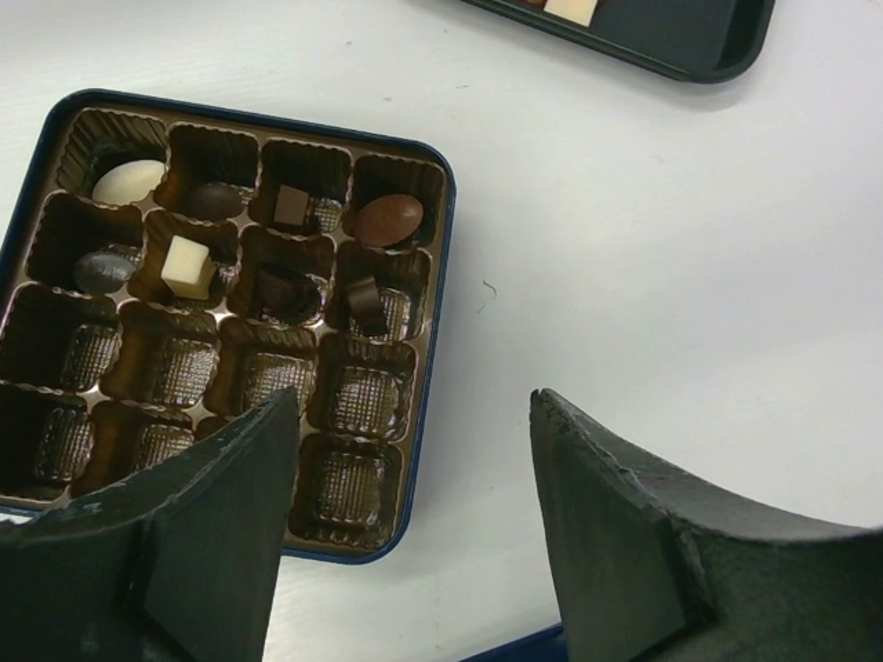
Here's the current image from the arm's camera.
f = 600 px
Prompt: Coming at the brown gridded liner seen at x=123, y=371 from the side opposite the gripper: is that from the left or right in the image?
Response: left

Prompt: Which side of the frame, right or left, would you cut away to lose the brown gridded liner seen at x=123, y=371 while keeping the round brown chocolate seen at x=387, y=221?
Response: left

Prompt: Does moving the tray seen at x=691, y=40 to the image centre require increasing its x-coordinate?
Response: no

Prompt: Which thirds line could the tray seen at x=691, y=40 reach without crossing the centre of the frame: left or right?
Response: right

